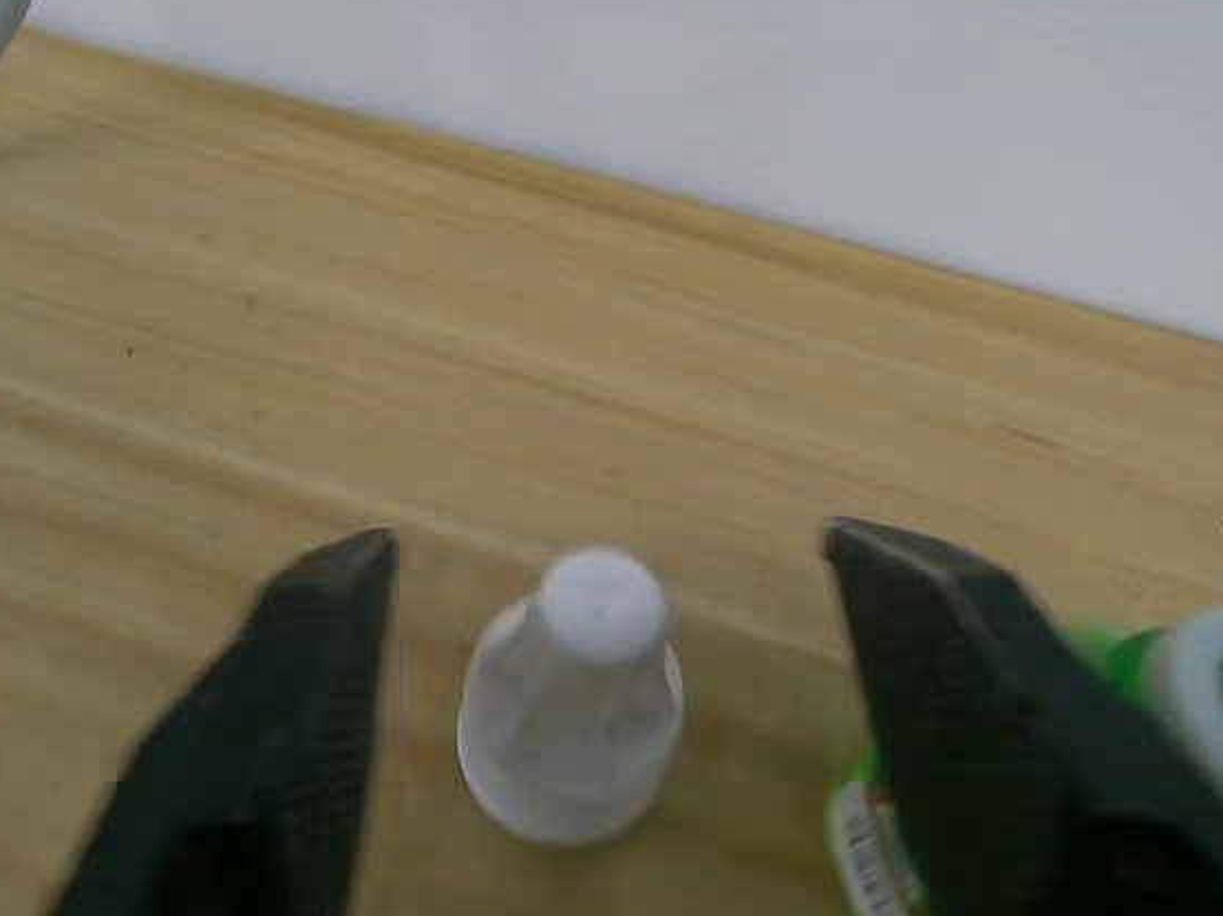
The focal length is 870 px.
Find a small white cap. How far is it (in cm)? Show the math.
Location: (603, 605)
Endpoints: (575, 551), (629, 660)
Apparent size = √((629 - 575)² + (660 - 551)²) = 122 px
Actual size ≈ 1.3 cm
Depth = focal length × actual size / apparent size = 870 × 1.3 / 122 = 9.3 cm
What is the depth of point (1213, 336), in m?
0.204
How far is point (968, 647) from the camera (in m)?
0.072
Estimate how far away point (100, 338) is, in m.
0.157
